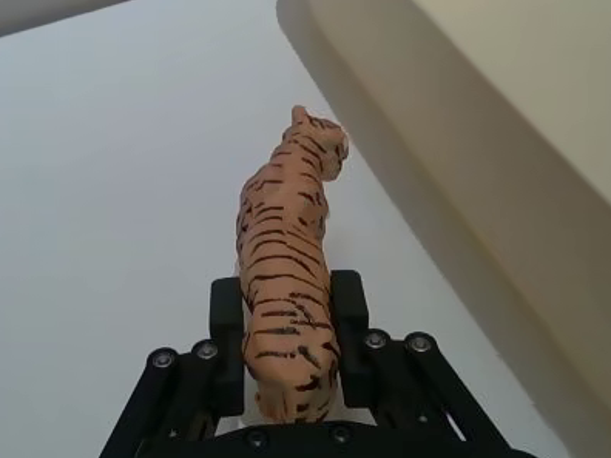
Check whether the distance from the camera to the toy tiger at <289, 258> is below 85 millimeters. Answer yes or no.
no
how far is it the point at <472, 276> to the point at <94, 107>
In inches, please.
Straight line: 6.6 inches.
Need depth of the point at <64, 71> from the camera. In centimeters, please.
That's 26.3 centimeters.
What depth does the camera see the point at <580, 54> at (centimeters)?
The point at <580, 54> sits about 27.7 centimeters away.
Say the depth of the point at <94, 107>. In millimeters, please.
254 millimeters from the camera.
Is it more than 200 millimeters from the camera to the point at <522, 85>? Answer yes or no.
yes
